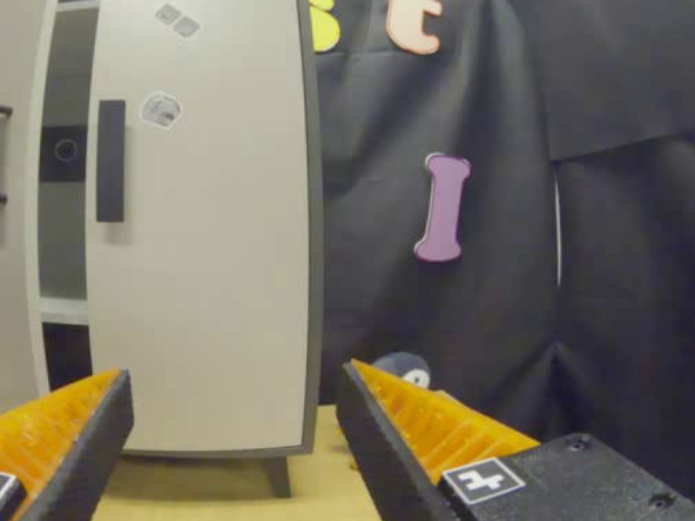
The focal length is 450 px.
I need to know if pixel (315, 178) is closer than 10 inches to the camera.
nope

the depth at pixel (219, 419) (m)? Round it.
0.49 meters

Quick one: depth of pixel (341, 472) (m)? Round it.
0.75 meters

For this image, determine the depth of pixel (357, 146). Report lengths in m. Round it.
1.05 meters

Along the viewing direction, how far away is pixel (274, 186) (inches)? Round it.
19 inches

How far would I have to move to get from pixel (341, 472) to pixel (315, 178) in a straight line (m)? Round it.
0.61 meters

